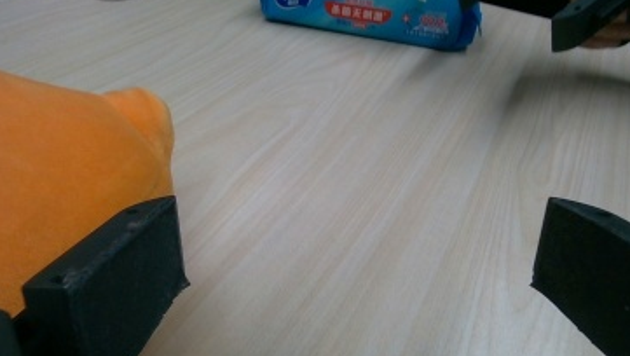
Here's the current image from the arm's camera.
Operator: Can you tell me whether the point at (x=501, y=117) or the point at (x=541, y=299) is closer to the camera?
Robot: The point at (x=541, y=299), it seems.
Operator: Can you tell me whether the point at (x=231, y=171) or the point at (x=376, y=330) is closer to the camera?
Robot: The point at (x=376, y=330), it seems.
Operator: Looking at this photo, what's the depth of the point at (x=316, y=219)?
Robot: It's roughly 198 millimeters from the lens.
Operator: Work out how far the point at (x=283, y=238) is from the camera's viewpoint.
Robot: The point at (x=283, y=238) sits about 189 millimeters away.
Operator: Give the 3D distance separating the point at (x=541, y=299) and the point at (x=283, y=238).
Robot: I'd say 124 millimeters.
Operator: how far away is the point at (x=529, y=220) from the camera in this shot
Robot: Roughly 204 millimeters.
